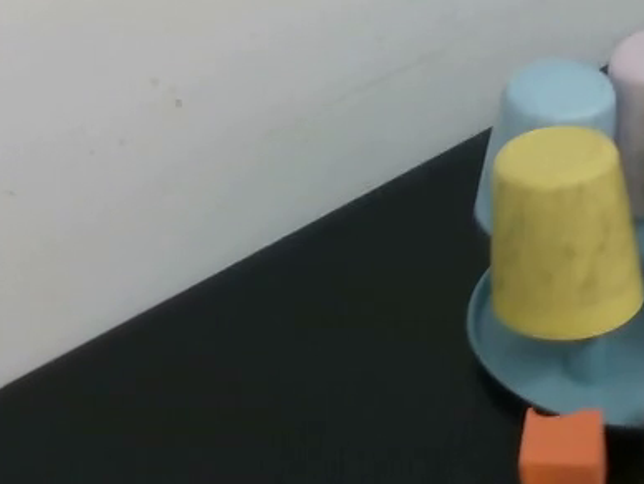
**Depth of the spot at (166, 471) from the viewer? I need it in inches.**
approximately 22.6 inches

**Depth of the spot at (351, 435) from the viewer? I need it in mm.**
approximately 570 millimetres

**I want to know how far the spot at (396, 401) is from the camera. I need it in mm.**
approximately 586 millimetres

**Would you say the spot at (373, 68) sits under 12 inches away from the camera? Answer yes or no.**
no

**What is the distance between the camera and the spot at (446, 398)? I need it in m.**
approximately 0.581 metres

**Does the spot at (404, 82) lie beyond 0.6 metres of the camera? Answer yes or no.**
yes

